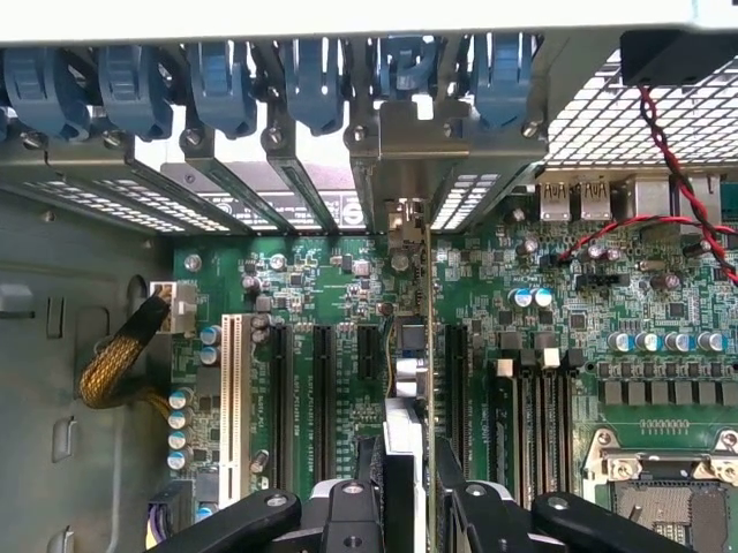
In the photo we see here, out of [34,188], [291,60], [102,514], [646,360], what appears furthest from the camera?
[646,360]

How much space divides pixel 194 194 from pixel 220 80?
6.0 cm

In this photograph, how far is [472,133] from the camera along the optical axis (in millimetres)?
107

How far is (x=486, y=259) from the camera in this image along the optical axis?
21.6 centimetres

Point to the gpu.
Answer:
[428, 347]

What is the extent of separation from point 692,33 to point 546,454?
0.182 m

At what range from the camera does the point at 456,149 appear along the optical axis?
0.108 m

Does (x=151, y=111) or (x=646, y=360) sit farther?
(x=646, y=360)

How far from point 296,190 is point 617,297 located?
160 mm

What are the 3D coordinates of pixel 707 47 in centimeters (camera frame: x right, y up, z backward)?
(5.7, 3.9, -7.5)

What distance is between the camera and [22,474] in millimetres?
139

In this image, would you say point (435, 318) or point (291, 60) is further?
point (435, 318)

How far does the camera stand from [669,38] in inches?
2.95

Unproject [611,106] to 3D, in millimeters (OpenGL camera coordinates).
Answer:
(69, 50, -127)

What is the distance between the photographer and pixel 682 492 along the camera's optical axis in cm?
20.2

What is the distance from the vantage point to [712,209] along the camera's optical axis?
0.183 m

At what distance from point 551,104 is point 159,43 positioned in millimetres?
100

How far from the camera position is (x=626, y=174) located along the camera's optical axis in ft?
0.610
